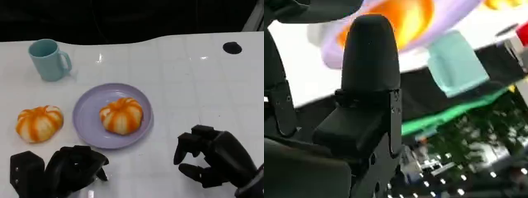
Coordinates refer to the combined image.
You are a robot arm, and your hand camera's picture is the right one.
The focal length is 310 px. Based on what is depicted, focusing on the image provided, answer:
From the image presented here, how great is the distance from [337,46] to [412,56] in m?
0.27

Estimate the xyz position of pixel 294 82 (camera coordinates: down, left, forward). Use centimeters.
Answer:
(-2.2, 13.9, 41.2)

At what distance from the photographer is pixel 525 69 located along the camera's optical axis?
1.27 metres

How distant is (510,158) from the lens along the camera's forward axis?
13.940ft

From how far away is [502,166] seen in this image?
428.9 cm

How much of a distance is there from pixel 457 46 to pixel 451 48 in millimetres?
12

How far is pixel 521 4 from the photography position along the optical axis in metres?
0.40

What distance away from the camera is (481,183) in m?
4.39

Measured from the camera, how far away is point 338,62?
36.6 cm

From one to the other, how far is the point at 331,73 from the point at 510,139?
162.77 inches

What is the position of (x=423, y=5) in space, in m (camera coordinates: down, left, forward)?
(-0.088, -0.025, 0.295)

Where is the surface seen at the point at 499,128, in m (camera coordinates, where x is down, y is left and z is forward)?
(0.384, -1.340, 4.282)

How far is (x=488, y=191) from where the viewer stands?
4.35m

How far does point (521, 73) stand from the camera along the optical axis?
1.26 m

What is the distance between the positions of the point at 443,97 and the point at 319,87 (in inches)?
25.31

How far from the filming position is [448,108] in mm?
1071

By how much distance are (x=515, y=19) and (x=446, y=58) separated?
0.24 meters
